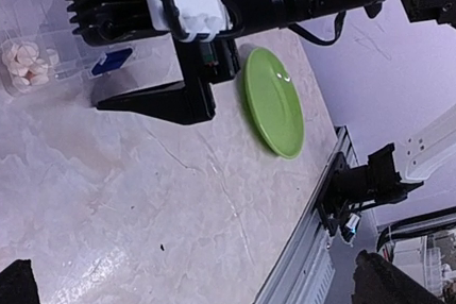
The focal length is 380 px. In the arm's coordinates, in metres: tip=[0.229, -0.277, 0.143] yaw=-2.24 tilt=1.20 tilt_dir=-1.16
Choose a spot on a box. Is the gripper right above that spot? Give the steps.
Box: pixel (36, 21)
Where the gripper would land: (0, 272)
Offset right in the image: about -0.008 m (as if seen from straight overhead; perspective puts the point's pixel right of the landing spot)
Offset up in the image: about 0.165 m
Image right, in the arm's axes = (cos(yaw), sin(yaw)) = (cos(-2.24), sin(-2.24)) = (-0.620, -0.784)
Image up, in the arm's axes = (-sin(yaw), cos(yaw)) = (0.784, -0.620)
Move = offset right * image right + offset up * image up = -0.008 * (-0.620, -0.784) + 0.165 * (0.784, -0.620) = (0.134, -0.096) m
Target = tip + move = (0.229, -0.277) + (0.134, -0.096) = (0.363, -0.373) m
Length of the move = sqrt(0.134^2 + (-0.096)^2) = 0.165 m
Lined up (within 0.02 m)? 0.165 >= 0.02, so no
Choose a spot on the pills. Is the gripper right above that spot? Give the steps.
Pills: pixel (29, 63)
Where the gripper would land: (0, 272)
Offset right in the image: about -0.012 m (as if seen from straight overhead; perspective puts the point's pixel right of the landing spot)
Offset up in the image: about 0.118 m
Image right, in the arm's axes = (cos(yaw), sin(yaw)) = (cos(-2.24), sin(-2.24)) = (-0.620, -0.784)
Image up, in the arm's axes = (-sin(yaw), cos(yaw)) = (0.784, -0.620)
Move = offset right * image right + offset up * image up = -0.012 * (-0.620, -0.784) + 0.118 * (0.784, -0.620) = (0.100, -0.064) m
Target = tip + move = (0.229, -0.277) + (0.100, -0.064) = (0.329, -0.341) m
Length of the move = sqrt(0.100^2 + (-0.064)^2) = 0.119 m
Lined up (within 0.02 m)? 0.119 >= 0.02, so no
